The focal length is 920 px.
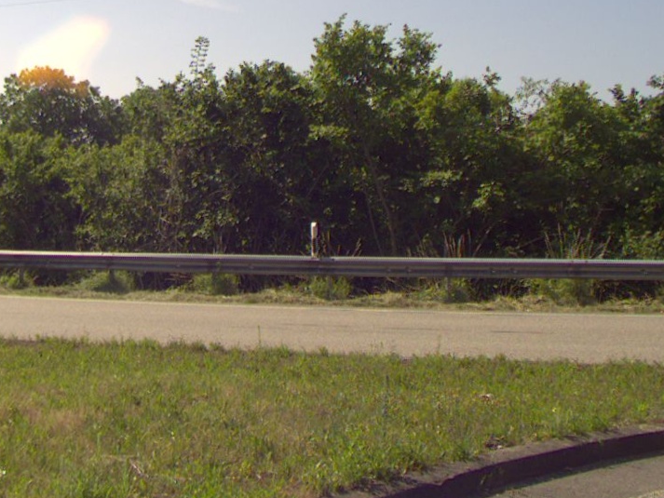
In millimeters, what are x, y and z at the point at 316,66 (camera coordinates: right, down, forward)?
(-401, -4092, 21898)

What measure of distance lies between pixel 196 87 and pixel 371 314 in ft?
32.2

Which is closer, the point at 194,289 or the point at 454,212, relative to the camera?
the point at 194,289

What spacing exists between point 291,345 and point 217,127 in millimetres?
14499

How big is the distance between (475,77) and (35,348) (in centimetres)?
1660

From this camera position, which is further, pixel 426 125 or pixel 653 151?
pixel 653 151

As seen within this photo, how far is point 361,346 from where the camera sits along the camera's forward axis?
1092 cm

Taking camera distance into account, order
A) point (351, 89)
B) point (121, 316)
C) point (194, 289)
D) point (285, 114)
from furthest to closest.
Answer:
point (285, 114) > point (351, 89) > point (194, 289) > point (121, 316)

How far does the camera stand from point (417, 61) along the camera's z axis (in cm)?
2185

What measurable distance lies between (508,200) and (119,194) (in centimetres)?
952

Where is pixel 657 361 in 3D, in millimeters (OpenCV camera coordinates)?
(3179, 1083, 10367)

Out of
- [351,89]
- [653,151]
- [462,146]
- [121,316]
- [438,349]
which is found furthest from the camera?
[653,151]

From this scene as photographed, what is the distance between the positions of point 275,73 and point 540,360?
1482 cm

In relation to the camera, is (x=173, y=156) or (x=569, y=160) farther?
(x=569, y=160)

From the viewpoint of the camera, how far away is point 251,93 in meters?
23.1

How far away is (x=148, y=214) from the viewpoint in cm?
2385

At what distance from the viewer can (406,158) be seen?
82.4ft

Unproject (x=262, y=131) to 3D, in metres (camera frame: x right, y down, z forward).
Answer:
(-1.77, -2.86, 23.62)

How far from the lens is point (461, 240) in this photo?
24122 mm

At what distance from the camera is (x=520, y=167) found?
2439 centimetres

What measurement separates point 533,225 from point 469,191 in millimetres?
4185

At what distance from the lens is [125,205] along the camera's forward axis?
24.2 meters

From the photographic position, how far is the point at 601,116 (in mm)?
22982
